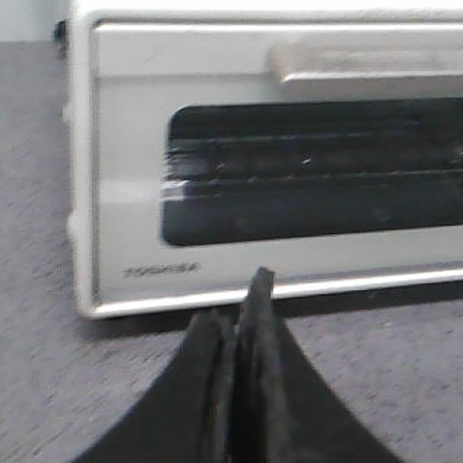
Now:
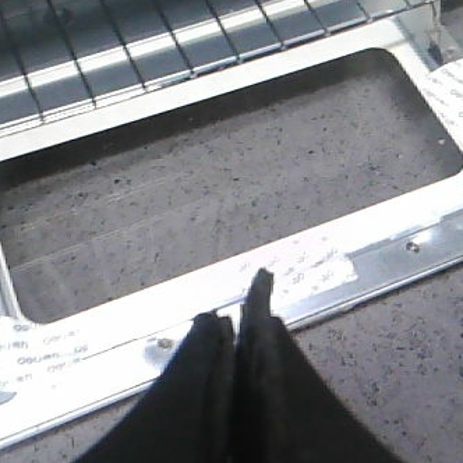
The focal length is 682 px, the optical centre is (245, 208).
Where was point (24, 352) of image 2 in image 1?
out of view
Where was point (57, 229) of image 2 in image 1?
hidden
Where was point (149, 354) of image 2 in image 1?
out of view
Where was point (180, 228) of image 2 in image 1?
hidden
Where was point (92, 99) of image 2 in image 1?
hidden
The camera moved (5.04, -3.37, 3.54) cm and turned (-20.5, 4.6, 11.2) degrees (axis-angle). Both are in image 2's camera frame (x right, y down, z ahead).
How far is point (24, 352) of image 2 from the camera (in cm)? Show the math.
Same point in image 1: out of view, so can't triangulate
Depth by eye ≈ 27.5 cm
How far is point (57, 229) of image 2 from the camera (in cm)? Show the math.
Same point in image 1: hidden, so can't triangulate
Depth by eye ≈ 34.7 cm
